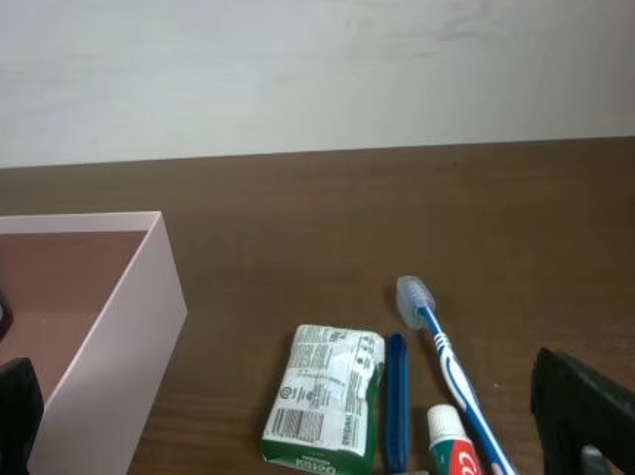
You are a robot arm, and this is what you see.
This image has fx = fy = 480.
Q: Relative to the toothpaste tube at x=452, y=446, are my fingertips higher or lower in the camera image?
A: higher
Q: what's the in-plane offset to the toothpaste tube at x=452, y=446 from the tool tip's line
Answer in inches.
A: right: 3.5 inches and down: 5.1 inches
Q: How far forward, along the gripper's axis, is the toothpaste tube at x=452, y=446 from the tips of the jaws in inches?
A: around 3.5 inches
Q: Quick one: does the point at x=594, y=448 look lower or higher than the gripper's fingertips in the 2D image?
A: lower
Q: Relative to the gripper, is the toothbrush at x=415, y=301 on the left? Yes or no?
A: no
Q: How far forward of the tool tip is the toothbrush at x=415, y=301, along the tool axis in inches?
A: around 7.8 inches
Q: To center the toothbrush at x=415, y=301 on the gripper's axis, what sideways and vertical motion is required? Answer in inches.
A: right: 3.9 inches and down: 4.8 inches
